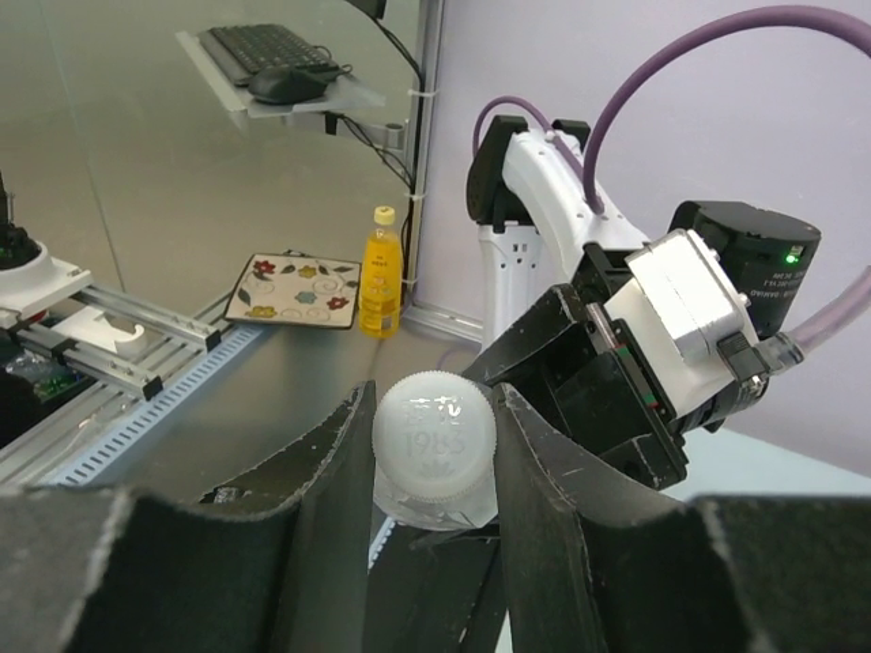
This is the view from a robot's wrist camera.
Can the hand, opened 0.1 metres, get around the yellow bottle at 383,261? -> Yes
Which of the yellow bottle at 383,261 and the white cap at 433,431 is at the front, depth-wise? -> Should be the white cap.
